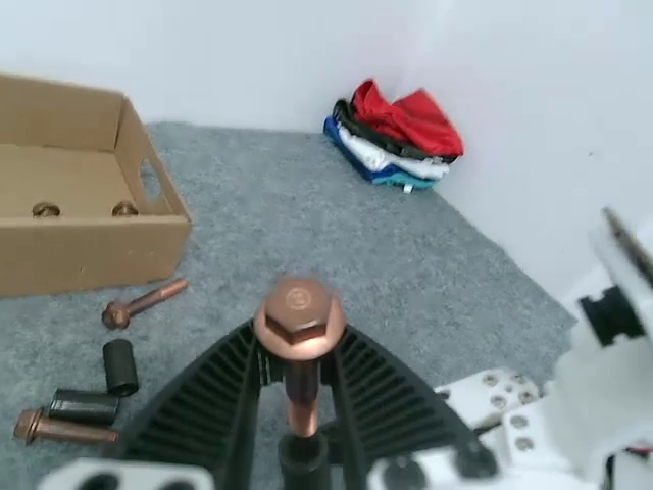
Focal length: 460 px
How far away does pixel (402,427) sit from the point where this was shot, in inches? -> roughly 3.3 in
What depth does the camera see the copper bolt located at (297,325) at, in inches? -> roughly 4.2 in
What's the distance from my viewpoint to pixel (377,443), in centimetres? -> roughly 8.1 cm
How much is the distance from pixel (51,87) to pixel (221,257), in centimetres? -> roughly 16.8 cm
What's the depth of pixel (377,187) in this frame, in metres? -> roughly 0.535 m
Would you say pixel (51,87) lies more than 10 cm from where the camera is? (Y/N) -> Y
